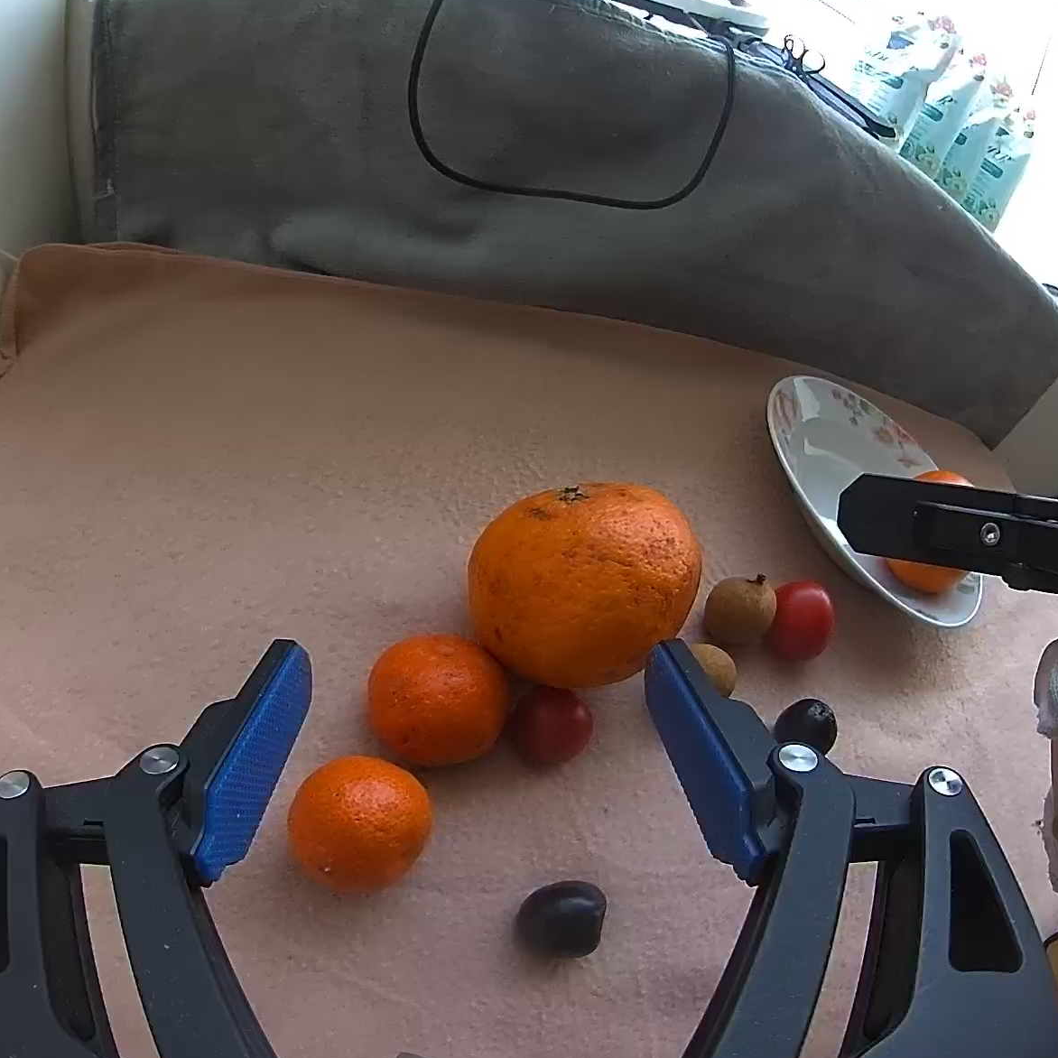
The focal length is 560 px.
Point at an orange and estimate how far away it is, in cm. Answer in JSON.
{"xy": [581, 575], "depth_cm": 13.7}
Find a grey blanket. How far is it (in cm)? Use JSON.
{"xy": [251, 86], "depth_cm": 20.5}
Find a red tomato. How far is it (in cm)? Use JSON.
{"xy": [802, 627], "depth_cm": 18.9}
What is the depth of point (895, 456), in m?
0.30
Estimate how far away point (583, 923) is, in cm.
11.3
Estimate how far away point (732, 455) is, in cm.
27.7
